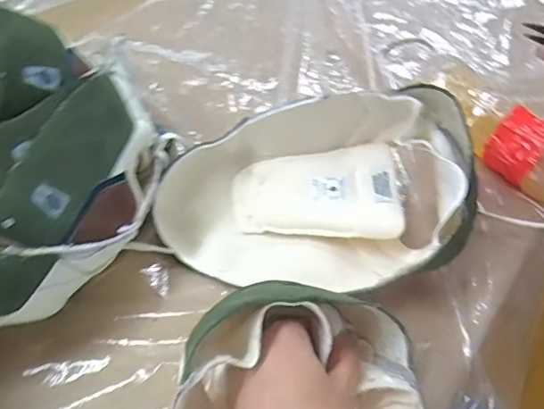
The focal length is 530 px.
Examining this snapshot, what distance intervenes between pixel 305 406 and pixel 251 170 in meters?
0.226

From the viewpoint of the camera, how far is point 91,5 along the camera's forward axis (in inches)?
27.50

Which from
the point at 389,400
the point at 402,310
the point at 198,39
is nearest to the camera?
the point at 389,400

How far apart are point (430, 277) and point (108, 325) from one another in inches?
9.63

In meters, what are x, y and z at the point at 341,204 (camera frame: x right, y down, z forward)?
(0.055, 0.000, 0.421)

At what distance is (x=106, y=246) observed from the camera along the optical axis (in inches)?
13.92

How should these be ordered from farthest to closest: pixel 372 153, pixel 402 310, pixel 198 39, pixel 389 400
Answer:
pixel 198 39 > pixel 372 153 > pixel 402 310 > pixel 389 400

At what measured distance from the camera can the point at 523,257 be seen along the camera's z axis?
429 mm

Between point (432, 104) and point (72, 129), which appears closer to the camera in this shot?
point (72, 129)

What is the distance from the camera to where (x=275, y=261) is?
1.355 ft

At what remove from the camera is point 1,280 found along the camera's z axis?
1.065 feet

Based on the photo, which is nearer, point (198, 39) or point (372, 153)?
point (372, 153)

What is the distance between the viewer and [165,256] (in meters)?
0.422

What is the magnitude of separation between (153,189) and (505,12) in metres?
0.489

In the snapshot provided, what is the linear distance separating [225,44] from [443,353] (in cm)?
41.1

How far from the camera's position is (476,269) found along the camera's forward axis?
0.412 meters

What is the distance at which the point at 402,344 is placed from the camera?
34.4 centimetres

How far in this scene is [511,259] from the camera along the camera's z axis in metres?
0.421

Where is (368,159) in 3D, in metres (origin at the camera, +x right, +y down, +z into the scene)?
(0.080, -0.037, 0.440)

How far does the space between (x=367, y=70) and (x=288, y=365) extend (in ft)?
1.195

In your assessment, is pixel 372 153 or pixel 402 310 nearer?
pixel 402 310

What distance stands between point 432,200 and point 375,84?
17.4cm

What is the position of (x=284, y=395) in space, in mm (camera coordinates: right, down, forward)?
(6, 100, 279)
